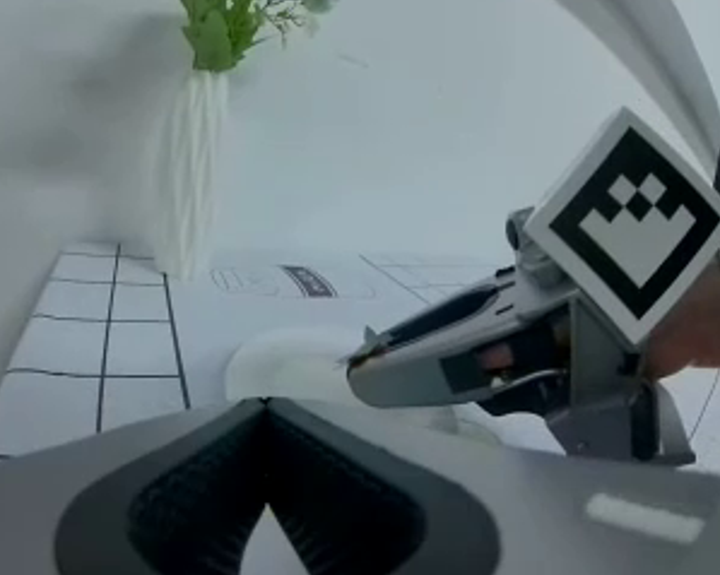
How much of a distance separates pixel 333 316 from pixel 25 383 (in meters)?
0.27

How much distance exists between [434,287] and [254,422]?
1.431 ft

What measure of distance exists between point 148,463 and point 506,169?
78.9 cm

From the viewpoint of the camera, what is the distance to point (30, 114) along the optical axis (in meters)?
0.26

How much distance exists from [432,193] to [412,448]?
1.920 feet

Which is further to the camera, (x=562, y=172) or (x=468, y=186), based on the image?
(x=562, y=172)

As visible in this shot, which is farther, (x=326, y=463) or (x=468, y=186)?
(x=468, y=186)

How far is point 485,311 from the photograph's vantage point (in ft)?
0.60

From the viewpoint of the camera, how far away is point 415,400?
7.51 inches

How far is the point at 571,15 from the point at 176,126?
920 millimetres

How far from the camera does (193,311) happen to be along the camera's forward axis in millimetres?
298

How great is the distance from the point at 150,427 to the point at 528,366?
155mm

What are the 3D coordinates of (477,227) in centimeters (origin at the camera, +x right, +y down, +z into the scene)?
(24.1, -11.7, 73.6)

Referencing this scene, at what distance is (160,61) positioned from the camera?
31.4cm

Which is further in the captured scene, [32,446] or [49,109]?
[49,109]

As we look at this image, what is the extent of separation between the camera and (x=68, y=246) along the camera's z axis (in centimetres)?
32.6

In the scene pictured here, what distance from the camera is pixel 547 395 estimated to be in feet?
0.58

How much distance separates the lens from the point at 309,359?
274mm

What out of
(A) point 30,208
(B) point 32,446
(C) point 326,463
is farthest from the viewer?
(A) point 30,208

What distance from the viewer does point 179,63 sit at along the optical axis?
1.070 ft

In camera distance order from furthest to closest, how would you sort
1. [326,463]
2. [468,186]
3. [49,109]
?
1. [468,186]
2. [49,109]
3. [326,463]

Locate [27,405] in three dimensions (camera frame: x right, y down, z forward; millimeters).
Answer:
(-178, 75, 148)

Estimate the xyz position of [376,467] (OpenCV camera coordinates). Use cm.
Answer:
(0.5, 3.9, 7.8)
